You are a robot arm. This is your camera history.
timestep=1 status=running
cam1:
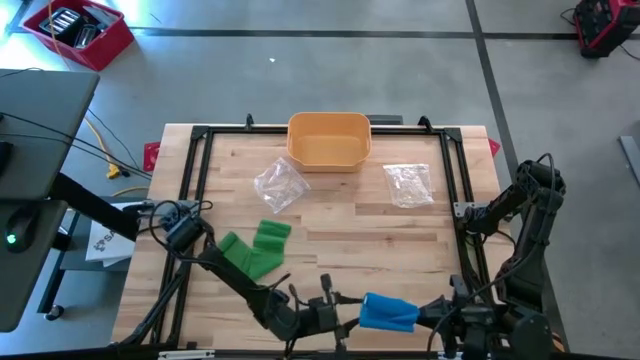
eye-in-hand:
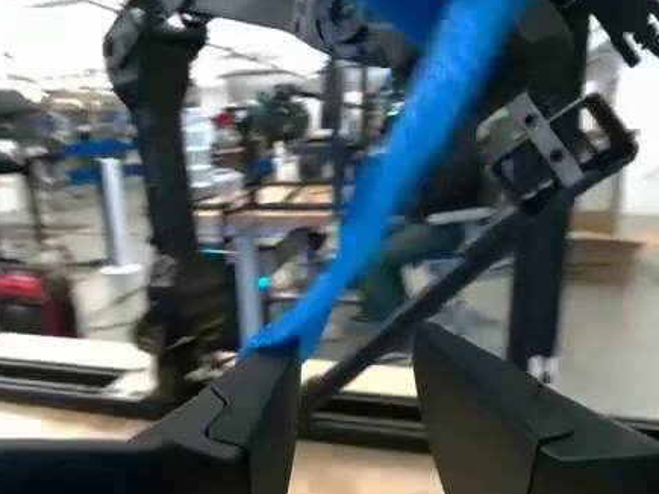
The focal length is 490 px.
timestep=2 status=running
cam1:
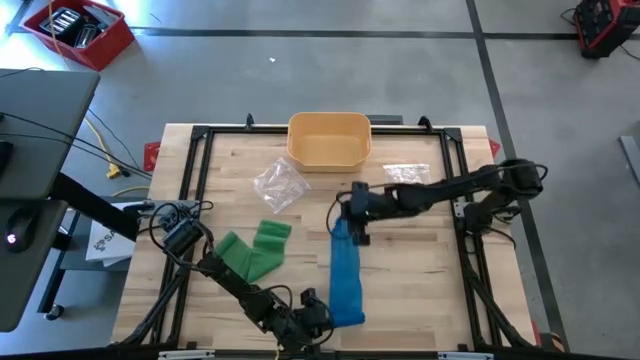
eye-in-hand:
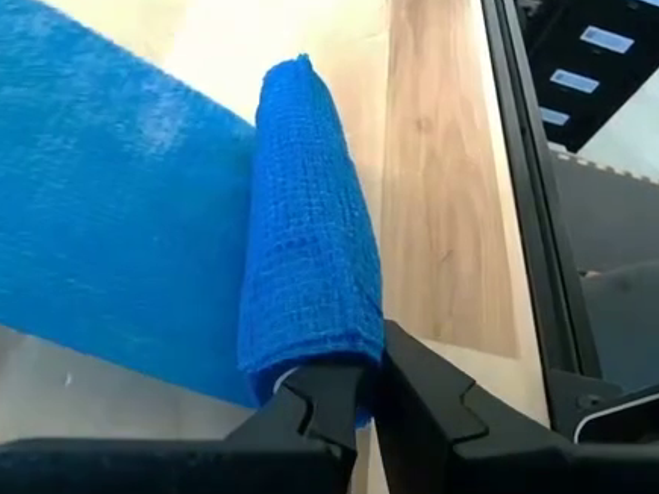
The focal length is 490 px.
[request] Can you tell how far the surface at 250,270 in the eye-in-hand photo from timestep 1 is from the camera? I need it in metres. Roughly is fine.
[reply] 2.2 m
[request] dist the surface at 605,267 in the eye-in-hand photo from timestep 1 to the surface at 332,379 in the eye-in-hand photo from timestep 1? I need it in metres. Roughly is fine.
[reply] 3.5 m
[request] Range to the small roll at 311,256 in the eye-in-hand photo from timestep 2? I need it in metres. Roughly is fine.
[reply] 0.1 m
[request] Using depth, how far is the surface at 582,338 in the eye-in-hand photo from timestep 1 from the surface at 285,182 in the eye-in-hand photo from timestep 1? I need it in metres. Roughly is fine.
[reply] 1.7 m
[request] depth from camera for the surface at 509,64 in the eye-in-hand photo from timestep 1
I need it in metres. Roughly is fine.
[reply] 0.2 m
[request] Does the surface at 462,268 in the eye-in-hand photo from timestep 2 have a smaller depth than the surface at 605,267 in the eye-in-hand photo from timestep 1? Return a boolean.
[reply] true
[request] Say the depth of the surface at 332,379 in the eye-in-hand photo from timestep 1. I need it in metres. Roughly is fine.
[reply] 0.5 m
